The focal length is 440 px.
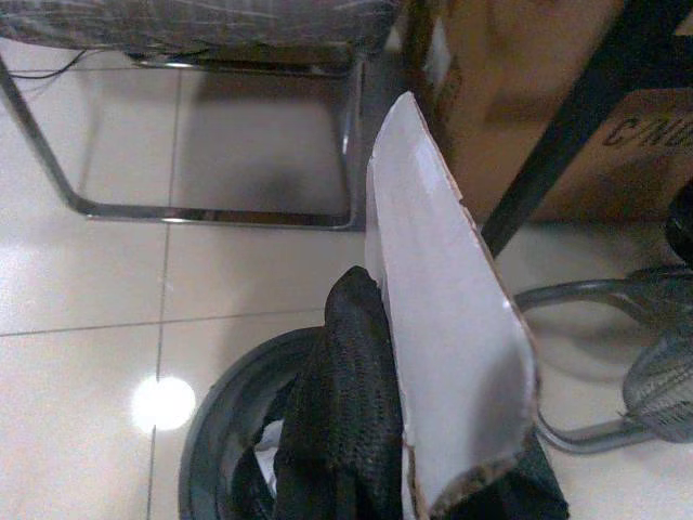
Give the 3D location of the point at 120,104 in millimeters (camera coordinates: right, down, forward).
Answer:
(-477, -313, 870)

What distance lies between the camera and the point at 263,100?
90.2cm

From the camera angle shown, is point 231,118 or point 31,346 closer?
point 31,346

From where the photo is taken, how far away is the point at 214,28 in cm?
42.0

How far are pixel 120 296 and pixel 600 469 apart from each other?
31.56 inches

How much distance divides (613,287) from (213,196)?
0.73 metres

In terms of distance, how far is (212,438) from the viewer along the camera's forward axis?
399 mm

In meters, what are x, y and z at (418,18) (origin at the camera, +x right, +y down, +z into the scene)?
(0.119, -0.451, 0.811)

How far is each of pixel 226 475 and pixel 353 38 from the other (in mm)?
446

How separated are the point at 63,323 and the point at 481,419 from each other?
0.79m

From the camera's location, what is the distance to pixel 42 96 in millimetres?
861

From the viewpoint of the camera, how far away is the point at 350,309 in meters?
0.07

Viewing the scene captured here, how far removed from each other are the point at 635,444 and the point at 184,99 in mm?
1029

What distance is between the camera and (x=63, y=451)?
0.61 metres

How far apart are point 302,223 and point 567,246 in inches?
19.68

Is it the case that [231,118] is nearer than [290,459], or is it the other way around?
[290,459]

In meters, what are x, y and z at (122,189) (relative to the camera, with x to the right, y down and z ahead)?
(-0.428, -0.128, 0.791)

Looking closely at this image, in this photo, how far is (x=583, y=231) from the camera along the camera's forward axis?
83.4 centimetres

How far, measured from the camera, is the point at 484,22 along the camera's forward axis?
1.707 feet

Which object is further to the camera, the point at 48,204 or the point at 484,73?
the point at 48,204

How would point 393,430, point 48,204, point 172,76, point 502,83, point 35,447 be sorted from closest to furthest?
point 393,430 → point 502,83 → point 35,447 → point 48,204 → point 172,76

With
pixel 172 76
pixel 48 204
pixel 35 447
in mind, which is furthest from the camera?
pixel 172 76

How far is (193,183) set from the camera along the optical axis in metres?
0.81
